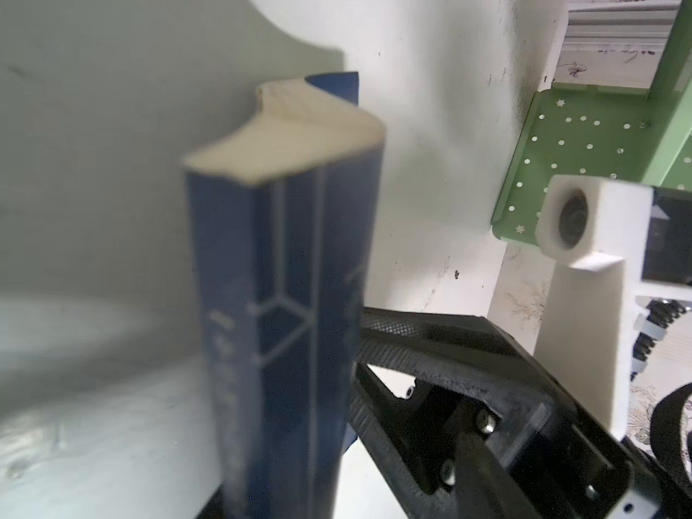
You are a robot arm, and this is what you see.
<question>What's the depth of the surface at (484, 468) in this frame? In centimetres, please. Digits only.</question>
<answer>7.9</answer>
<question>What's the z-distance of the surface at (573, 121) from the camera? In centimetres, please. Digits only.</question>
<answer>41.5</answer>
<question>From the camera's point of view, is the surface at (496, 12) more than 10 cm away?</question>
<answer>Yes.</answer>
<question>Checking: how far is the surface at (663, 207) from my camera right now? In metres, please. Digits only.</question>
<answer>0.129</answer>
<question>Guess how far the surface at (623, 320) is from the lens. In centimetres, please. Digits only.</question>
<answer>13.3</answer>
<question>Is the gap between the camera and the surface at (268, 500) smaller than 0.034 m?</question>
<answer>No.</answer>
